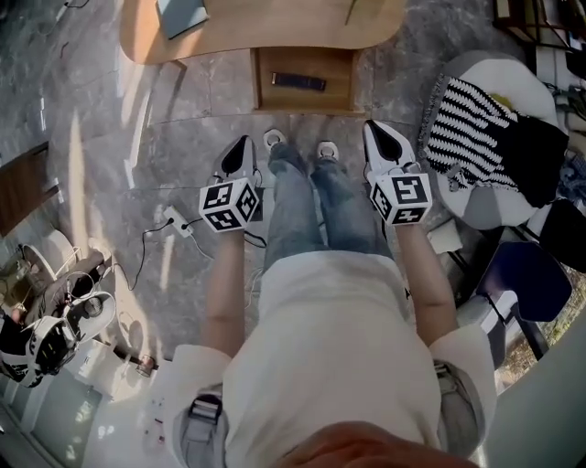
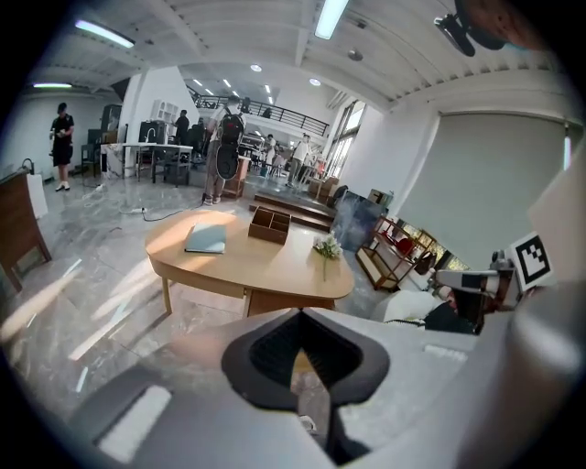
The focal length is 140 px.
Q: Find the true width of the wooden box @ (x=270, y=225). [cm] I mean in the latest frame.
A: about 19.6 cm
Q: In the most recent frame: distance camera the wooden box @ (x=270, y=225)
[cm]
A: about 65.5 cm
